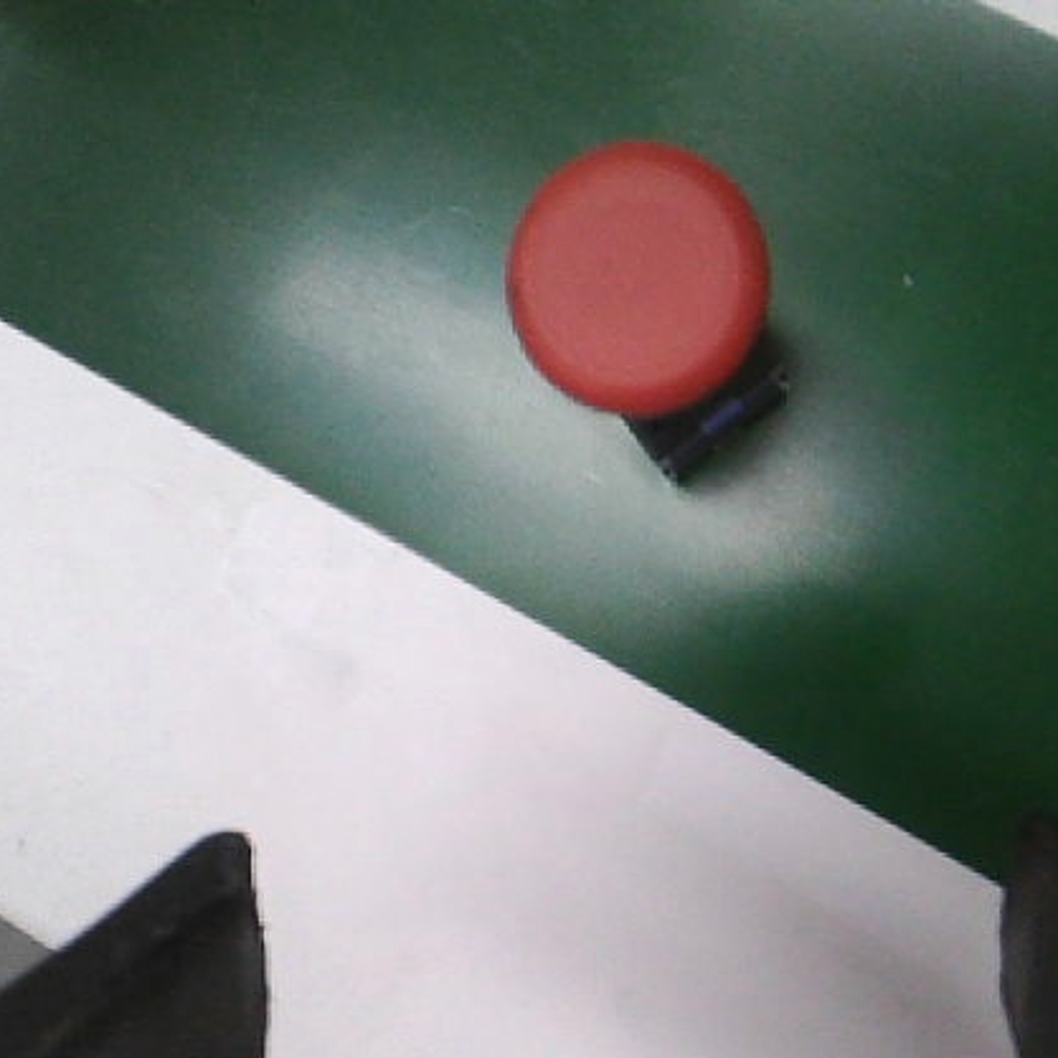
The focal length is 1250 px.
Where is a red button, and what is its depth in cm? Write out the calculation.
Position in the image: (640, 272)
Edges: (579, 399), (699, 158)
Size in pixels = √((699 − 579)² + (399 − 158)²) = 269 px
Physical size ≈ 3.6 cm
Distance = focal length × physical size ÷ size in pixels = 1250 × 3.6 ÷ 269 = 16.7 cm
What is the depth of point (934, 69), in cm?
24.6
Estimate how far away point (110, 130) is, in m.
0.266
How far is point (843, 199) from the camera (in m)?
0.248
